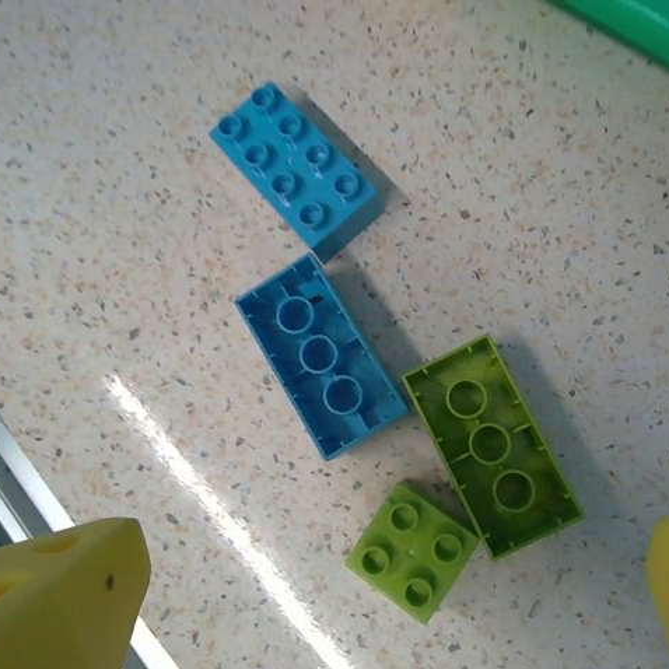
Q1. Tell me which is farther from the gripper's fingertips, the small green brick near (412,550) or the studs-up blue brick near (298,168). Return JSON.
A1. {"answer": "studs-up blue brick"}

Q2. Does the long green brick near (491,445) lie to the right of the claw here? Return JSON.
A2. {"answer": true}

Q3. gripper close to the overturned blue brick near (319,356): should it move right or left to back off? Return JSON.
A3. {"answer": "right"}

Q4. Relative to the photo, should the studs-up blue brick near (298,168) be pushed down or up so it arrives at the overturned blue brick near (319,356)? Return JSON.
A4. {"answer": "down"}

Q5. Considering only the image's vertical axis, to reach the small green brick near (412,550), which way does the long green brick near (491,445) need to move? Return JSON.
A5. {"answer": "down"}

